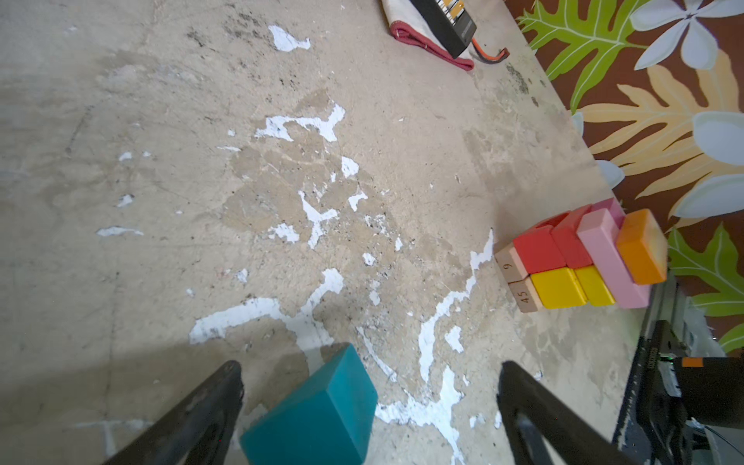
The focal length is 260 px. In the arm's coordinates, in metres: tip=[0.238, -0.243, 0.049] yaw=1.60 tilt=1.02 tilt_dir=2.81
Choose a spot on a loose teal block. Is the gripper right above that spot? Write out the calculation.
Loose teal block: pixel (318, 411)
Going straight down, the gripper lands at: (346, 378)
Offset right in the picture ~ -0.012 m
Offset up in the picture ~ -0.010 m
Picture right, in the arm's axes = (cos(yaw), sin(yaw)) = (cos(1.60), sin(1.60)) = (-0.029, 1.000)
Picture up, in the arm's axes = (-sin(yaw), cos(yaw)) = (-1.000, -0.029)
Move = offset right * picture right + offset up * picture up = -0.012 * (-0.029, 1.000) + (-0.010) * (-1.000, -0.029) = (0.010, -0.012) m
Goal = tip + move = (0.238, -0.243) + (0.010, -0.012) = (0.248, -0.255) m
Distance to move = sqrt(0.010**2 + (-0.012)**2) = 0.016 m
Lined up (within 0.02 m)? 0.016 < 0.02, so yes
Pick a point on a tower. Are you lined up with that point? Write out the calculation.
Tower: pixel (579, 262)
Going straight down, the gripper lands at: (346, 378)
Offset right in the picture ~ 0.166 m
Offset up in the picture ~ 0.064 m
Picture right, in the arm's axes = (cos(yaw), sin(yaw)) = (cos(1.60), sin(1.60)) = (-0.029, 1.000)
Picture up, in the arm's axes = (-sin(yaw), cos(yaw)) = (-1.000, -0.029)
Move = offset right * picture right + offset up * picture up = 0.166 * (-0.029, 1.000) + 0.064 * (-1.000, -0.029) = (-0.069, 0.164) m
Goal = tip + move = (0.238, -0.243) + (-0.069, 0.164) = (0.169, -0.079) m
Distance to move = sqrt((-0.069)**2 + 0.164**2) = 0.178 m
Lined up (within 0.02 m)? 0.178 >= 0.02, so no
